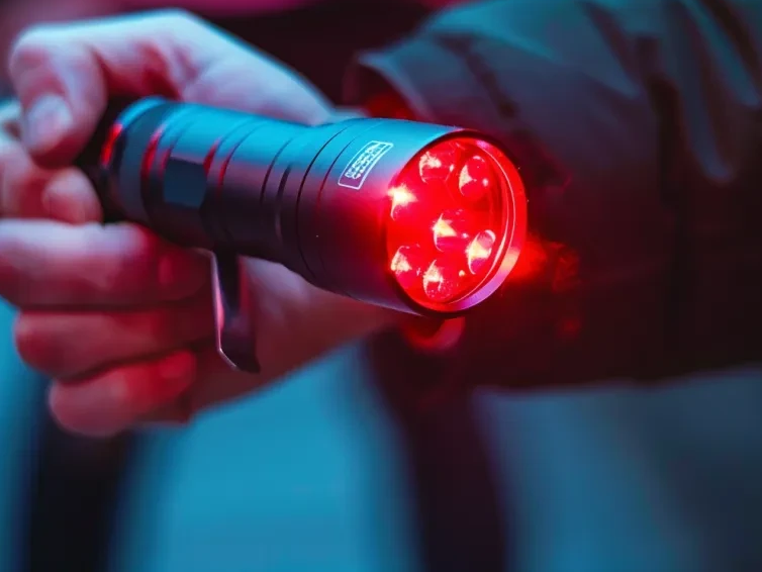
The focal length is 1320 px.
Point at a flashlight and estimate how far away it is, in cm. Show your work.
Location: (316, 203)
Endpoints: (84, 167), (525, 234)
Span in pixels = √((525 - 84)² + (234 - 167)²) = 446 px
True span ≈ 10.9 cm
Distance = focal length · true span / span in pixels = 1320 · 10.9 / 446 = 32.3 cm
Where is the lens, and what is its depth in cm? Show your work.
Location: (455, 223)
Endpoints: (435, 308), (474, 138)
Span in pixels = √((474 - 435)² + (308 - 138)²) = 174 px
True span ≈ 4.2 cm
Distance = focal length · true span / span in pixels = 1320 · 4.2 / 174 = 31.9 cm
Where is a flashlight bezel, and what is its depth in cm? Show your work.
Location: (502, 241)
Endpoints: (445, 315), (494, 141)
Span in pixels = √((494 - 445)² + (315 - 141)²) = 181 px
True span ≈ 4.4 cm
Distance = focal length · true span / span in pixels = 1320 · 4.4 / 181 = 32.1 cm
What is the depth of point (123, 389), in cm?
44.0
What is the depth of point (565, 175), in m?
0.416
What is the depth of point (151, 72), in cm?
47.3
